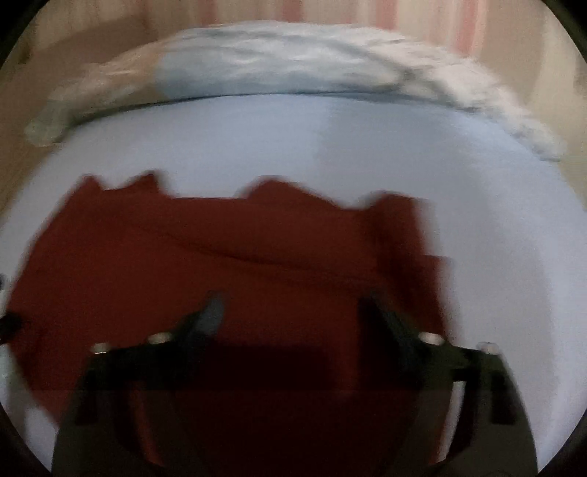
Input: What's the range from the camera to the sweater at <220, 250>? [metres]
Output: 0.155 meters
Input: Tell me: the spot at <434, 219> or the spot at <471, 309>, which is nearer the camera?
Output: the spot at <471, 309>
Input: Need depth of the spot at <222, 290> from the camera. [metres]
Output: 0.139 meters
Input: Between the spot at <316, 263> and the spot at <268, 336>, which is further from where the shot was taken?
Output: the spot at <316, 263>
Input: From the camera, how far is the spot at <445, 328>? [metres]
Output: 0.108 meters
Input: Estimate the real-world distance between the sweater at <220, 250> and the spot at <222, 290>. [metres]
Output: 0.030 meters
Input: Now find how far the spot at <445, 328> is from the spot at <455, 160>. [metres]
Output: 0.282 meters
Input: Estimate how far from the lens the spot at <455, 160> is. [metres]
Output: 0.269 meters
